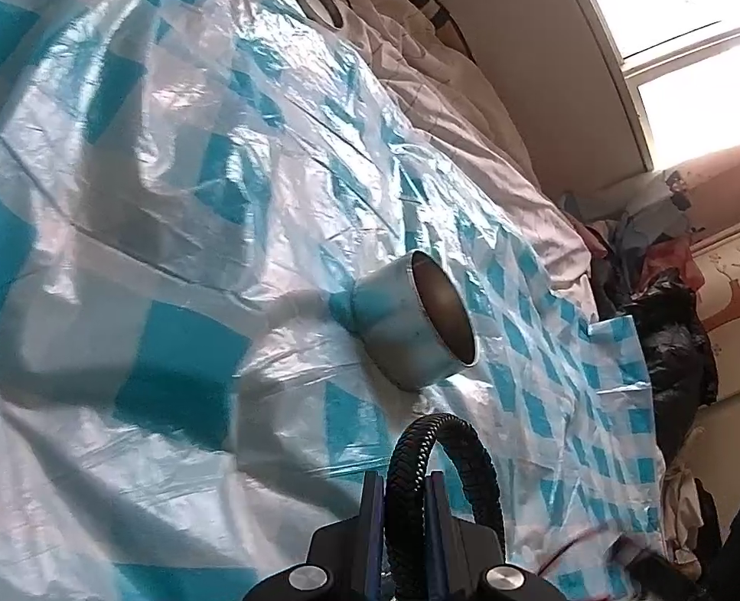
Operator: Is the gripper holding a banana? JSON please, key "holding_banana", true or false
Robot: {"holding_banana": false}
Operator: How far away does the spot seen at (462, 99) sit from the point where this was shot? Report lengths in centimetres.
Robot: The camera sees the spot seen at (462, 99) at a depth of 93.6 centimetres.
Operator: what's the real distance the spot at pixel (621, 285) to the blue-and-white checked plastic sheet seen at (95, 253)
Report lengths in centimetres.
Robot: The vector from the spot at pixel (621, 285) to the blue-and-white checked plastic sheet seen at (95, 253) has a length of 137.9 centimetres.
Operator: The round metal tin seen at (412, 321) vs the spot at pixel (698, 158): is the first one farther from the camera? Reply YES or NO.
Robot: NO
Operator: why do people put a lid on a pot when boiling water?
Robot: It traps heat and steam, so the water boils faster.
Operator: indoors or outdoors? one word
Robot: Indoors
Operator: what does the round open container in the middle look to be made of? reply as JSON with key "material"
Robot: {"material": "metal"}
Operator: how far away is the blue-and-white checked plastic sheet seen at (95, 253) from the camera in this shot
Report lengths in centimetres.
Robot: The camera is separated from the blue-and-white checked plastic sheet seen at (95, 253) by 16.7 centimetres.
